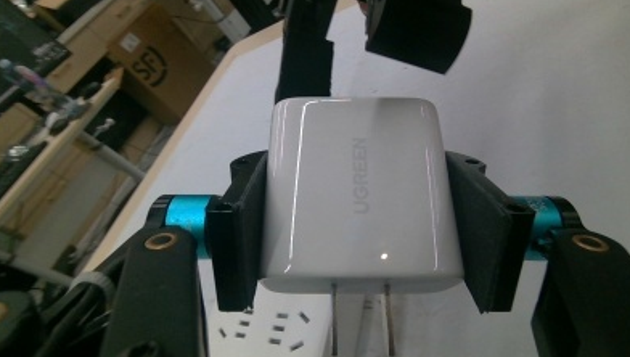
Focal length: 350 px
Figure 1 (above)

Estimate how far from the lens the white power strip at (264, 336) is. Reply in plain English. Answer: The distance between the lens and the white power strip at (264, 336) is 18.0 centimeters.
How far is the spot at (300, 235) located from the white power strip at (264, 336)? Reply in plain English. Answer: The Euclidean distance from the spot at (300, 235) to the white power strip at (264, 336) measures 11.5 centimeters.
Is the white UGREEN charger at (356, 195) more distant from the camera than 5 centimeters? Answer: Yes
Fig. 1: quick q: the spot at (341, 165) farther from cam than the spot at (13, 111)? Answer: No
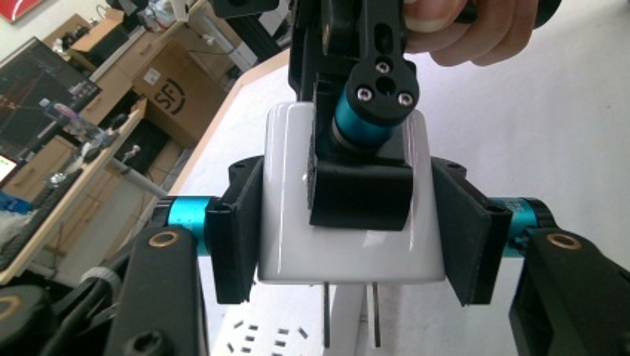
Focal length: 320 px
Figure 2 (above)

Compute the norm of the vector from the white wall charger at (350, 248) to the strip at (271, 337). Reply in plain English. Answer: Straight-line distance, the white wall charger at (350, 248) to the strip at (271, 337): 12.4 centimeters.
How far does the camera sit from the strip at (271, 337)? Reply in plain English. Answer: In camera coordinates, the strip at (271, 337) has a depth of 18.2 centimeters.
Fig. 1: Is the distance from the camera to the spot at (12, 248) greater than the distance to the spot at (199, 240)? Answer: Yes
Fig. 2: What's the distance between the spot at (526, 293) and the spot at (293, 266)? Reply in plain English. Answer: distance from the spot at (526, 293) to the spot at (293, 266) is roughly 5.4 centimeters
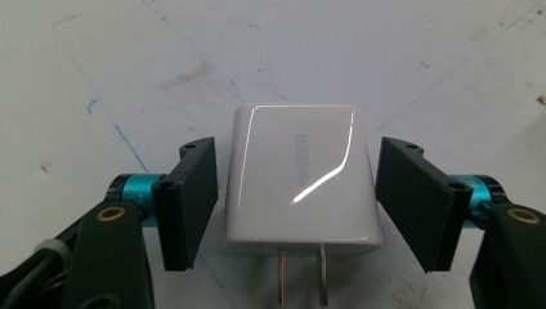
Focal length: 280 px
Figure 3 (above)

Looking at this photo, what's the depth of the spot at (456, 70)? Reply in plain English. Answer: As far as I can tell, the spot at (456, 70) is 14.5 centimeters from the camera.
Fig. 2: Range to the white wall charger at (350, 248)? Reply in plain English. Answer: The camera is separated from the white wall charger at (350, 248) by 8.6 centimeters.
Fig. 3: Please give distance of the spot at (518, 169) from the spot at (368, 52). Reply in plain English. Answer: Measured point to point, the spot at (518, 169) and the spot at (368, 52) are 8.7 centimeters apart.
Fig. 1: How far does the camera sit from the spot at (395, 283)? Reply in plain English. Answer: The spot at (395, 283) sits 8.7 centimeters from the camera.
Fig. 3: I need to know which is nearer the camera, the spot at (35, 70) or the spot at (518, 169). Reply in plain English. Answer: Comparing the spot at (35, 70) and the spot at (518, 169), the smaller distance from the camera belongs to the spot at (518, 169).
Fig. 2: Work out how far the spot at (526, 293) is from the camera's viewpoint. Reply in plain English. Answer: Looking through the camera, the spot at (526, 293) is about 6.9 centimeters away.
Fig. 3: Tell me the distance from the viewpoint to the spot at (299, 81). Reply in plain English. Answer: In camera coordinates, the spot at (299, 81) has a depth of 13.8 centimeters.
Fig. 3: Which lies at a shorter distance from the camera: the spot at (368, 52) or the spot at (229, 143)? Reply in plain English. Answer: In the comparison between the spot at (368, 52) and the spot at (229, 143), the closer to the camera is the spot at (229, 143).
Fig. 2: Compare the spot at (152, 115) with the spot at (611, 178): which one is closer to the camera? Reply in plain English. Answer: Between the spot at (152, 115) and the spot at (611, 178), the one closer to the camera is the spot at (611, 178).
